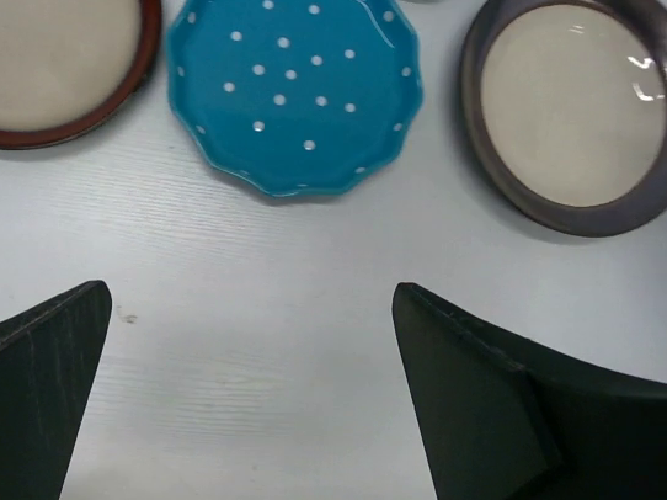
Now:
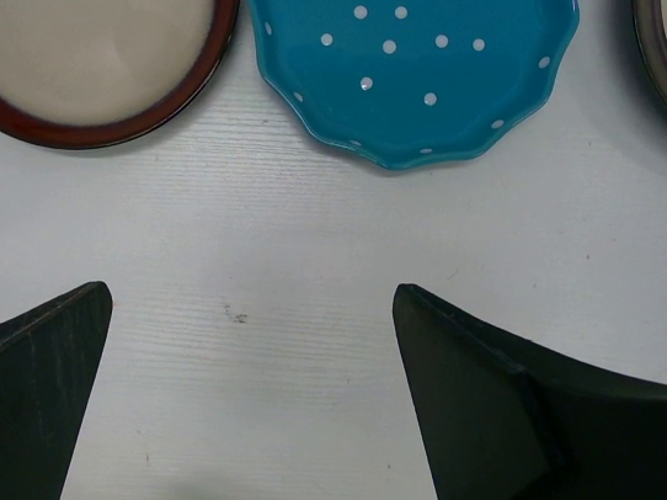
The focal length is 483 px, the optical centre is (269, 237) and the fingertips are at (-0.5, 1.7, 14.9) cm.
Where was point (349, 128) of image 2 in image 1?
[241, 160]
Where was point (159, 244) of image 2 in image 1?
[62, 245]
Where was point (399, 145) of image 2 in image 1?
[281, 179]
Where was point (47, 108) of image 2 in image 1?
out of view
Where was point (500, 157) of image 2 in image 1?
[361, 197]
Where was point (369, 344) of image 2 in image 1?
[245, 350]
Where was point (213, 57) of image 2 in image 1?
[131, 85]
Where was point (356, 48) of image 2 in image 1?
[252, 97]
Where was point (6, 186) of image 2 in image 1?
out of view
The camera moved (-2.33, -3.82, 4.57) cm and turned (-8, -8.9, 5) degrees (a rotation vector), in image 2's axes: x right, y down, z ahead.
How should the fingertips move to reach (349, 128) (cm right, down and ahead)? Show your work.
Match in image 1: (241, 160)
Lens distortion: small
Without the rotation = (241, 160) rotated by (8, 8.9, -5) degrees = (307, 88)
Parallax in x = 307 - 349 = -42 px
Pixels from centre = 307 - 269 = 38 px
Depth = (focal length · move right - pixels from centre · move ahead) / parallax = (483 · (-2.33) - 38 · 4.57) / (-42) = (-1125.39 - 173.66) / (-42) = -1299.05 / (-42) = 30.9 cm
Right of the camera = (x - centre x) · depth / focal length = (349 - 269) · 30.9 / 483 = 5.1 cm
Down from the camera = (y - centre y) · depth / focal length = (128 - 237) · 30.9 / 483 = -7.0 cm
Offset = (right, down, depth) - fingertips = (5.1, -7.0, 30.9) - (-0.5, 1.7, 14.9) = (5.6, -8.7, 16.0) cm
Is that point where the fingertips would close? no
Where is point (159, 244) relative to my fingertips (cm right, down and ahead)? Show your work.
Match in image 1: (62, 245)
Lens distortion: small
Without the rotation = (62, 245) rotated by (8, 8.9, -5) degrees = (144, 193)
Parallax in y = 193 - 244 = -51 px
Pixels from centre = 193 - 237 = -44 px
Depth = (focal length · move down - pixels from centre · move ahead) / parallax = (483 · (-3.82) - (-44) · 4.57) / (-51) = (-1845.06 - (-201.08)) / (-51) = -1643.98 / (-51) = 32.2 cm
Right of the camera = (x - centre x) · depth / focal length = (159 - 269) · 32.2 / 483 = -7.3 cm
Down from the camera = (y - centre y) · depth / focal length = (244 - 237) · 32.2 / 483 = 0.5 cm
Offset = (right, down, depth) - fingertips = (-7.3, 0.5, 32.2) - (-0.5, 1.7, 14.9) = (-6.8, -1.2, 17.3) cm
Is that point where the fingertips would close? no
